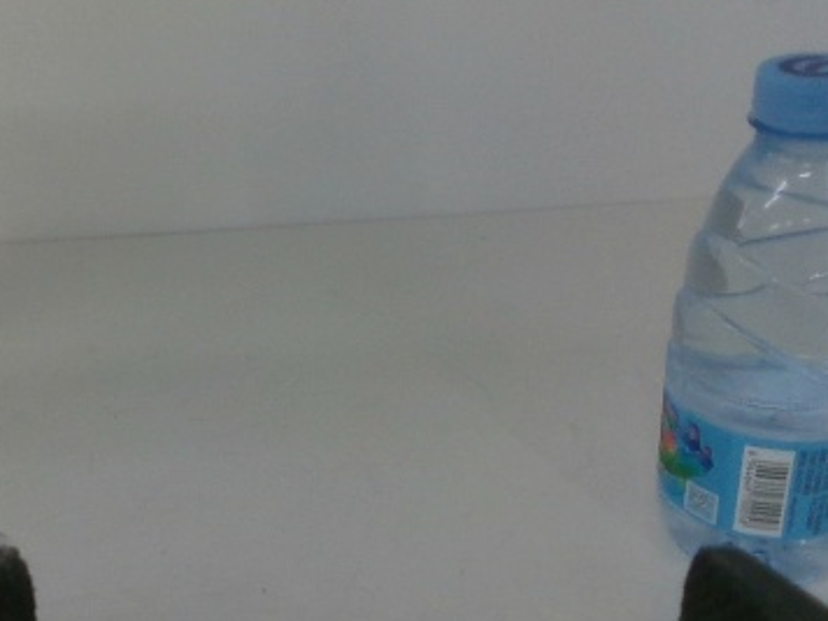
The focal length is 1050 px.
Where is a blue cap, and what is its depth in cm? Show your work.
Location: (815, 87)
Endpoints: (815, 54), (815, 136)
Span in pixels = 136 − 54 = 82 px
Actual span ≈ 2.2 cm
Depth = focal length × actual span ÷ span in pixels = 1050 × 2.2 ÷ 82 = 28.2 cm
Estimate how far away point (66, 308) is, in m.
0.575
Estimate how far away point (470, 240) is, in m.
0.601
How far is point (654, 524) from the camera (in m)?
0.372
